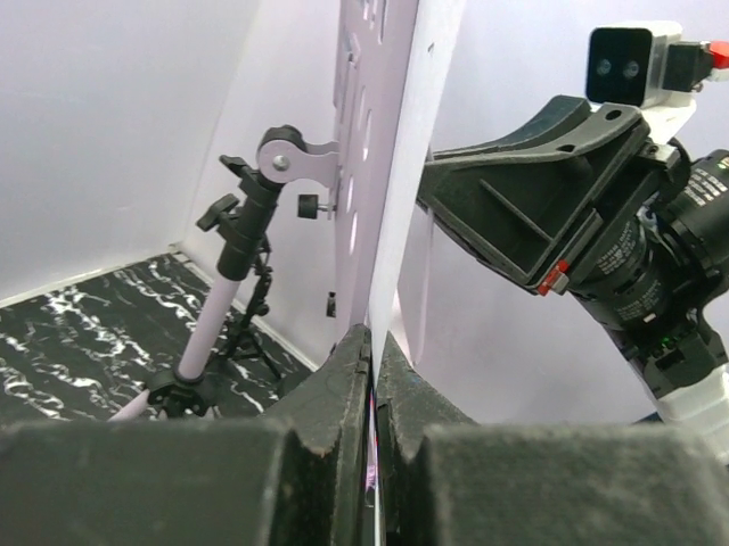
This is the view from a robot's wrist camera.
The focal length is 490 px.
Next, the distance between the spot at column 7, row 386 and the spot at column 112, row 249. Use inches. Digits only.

12.2

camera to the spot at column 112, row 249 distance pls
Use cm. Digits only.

88.6

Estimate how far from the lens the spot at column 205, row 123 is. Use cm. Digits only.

90.2

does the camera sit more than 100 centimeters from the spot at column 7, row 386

No.

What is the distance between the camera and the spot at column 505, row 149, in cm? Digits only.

23.5

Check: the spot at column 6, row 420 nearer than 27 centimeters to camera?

No.

